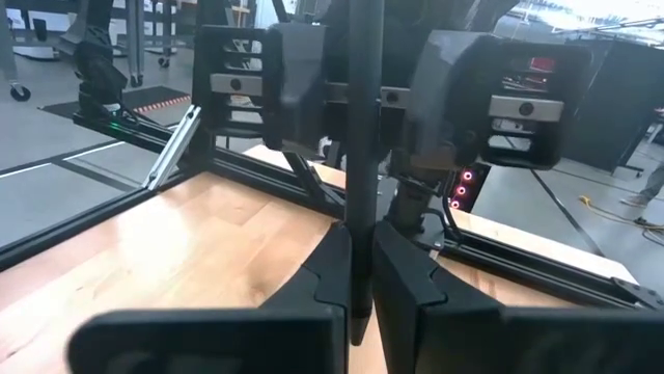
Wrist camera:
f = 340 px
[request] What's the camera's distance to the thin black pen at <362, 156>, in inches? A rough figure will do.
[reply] 4 inches.
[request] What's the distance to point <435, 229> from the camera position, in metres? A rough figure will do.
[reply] 0.51 metres.
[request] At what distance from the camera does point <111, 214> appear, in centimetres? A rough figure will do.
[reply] 42 centimetres.
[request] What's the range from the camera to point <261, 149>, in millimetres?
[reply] 710 millimetres.
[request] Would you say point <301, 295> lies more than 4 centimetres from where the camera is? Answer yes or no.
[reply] Yes.
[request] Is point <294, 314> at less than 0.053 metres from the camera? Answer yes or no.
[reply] Yes.
